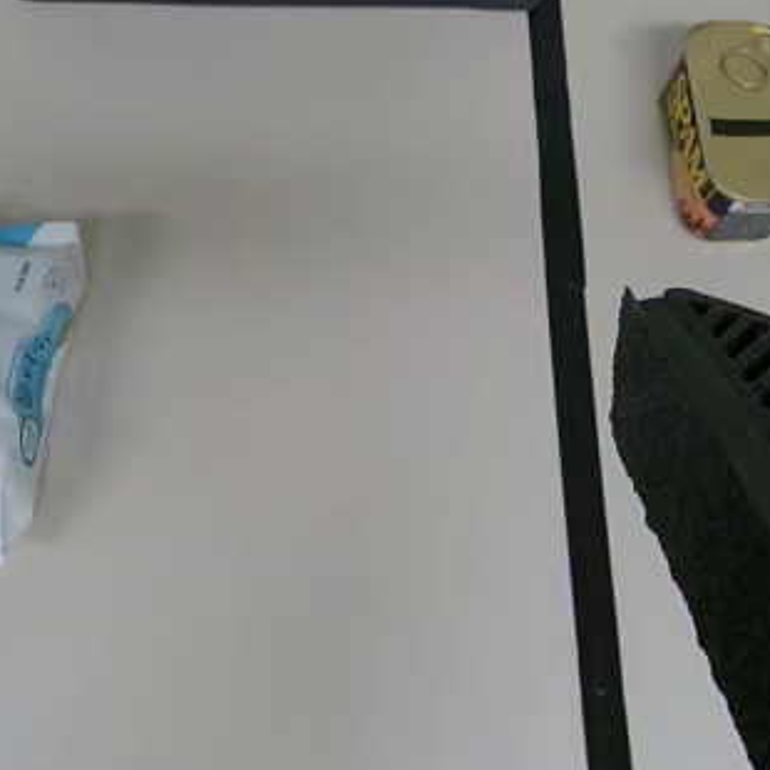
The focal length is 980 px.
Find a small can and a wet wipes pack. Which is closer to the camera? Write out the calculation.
Small can: at (733, 103), depth: about 46.6 cm
Wet wipes pack: at (6, 284), depth: about 41.4 cm
Comparison: 41.4 < 46.6
Answer: wet wipes pack
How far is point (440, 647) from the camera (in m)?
0.40
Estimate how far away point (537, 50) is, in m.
0.53
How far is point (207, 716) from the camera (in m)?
0.39
